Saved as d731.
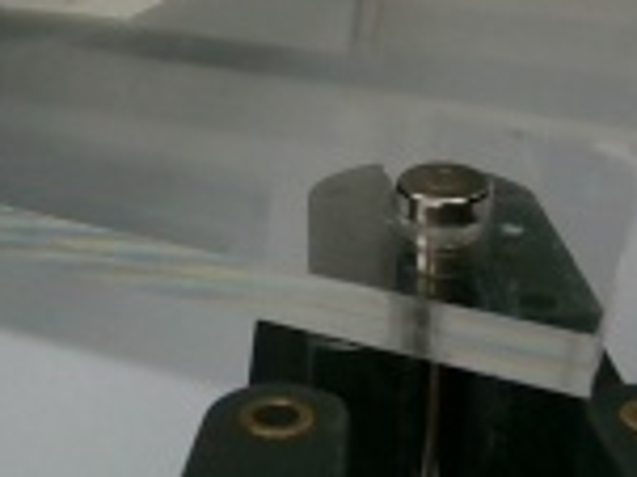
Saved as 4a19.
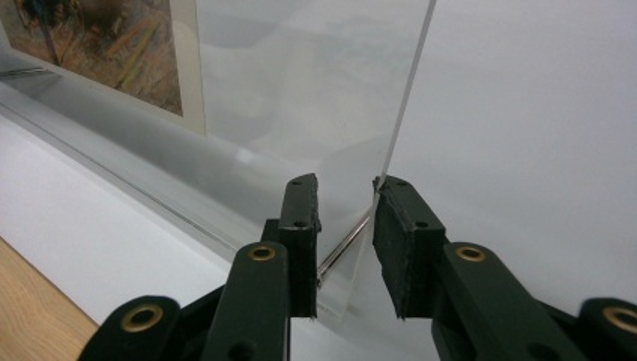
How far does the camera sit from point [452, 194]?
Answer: around 17.1 cm
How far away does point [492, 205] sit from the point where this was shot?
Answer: around 16.5 cm
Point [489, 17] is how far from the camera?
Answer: around 27.8 cm
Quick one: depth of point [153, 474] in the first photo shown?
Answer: around 15.7 cm
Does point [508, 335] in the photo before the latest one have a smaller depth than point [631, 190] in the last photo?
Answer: yes
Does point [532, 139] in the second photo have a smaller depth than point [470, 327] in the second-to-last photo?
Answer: no
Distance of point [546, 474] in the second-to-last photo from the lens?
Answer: around 7.6 cm
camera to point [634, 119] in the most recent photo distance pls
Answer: around 19.1 cm
